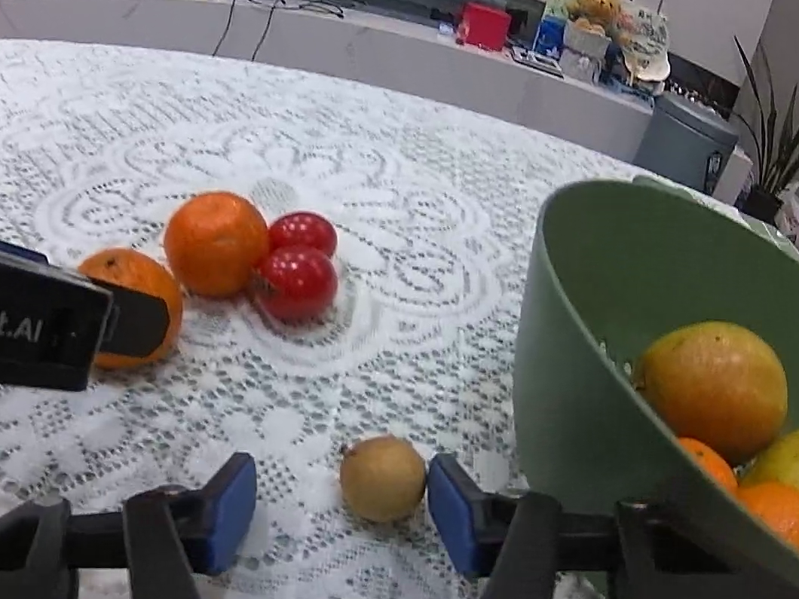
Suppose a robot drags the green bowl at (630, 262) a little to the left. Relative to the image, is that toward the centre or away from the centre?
toward the centre
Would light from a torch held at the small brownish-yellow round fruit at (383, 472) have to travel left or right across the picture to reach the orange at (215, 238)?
left
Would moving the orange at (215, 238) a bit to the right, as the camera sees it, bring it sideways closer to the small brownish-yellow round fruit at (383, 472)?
yes
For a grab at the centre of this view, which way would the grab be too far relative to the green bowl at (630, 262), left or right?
left
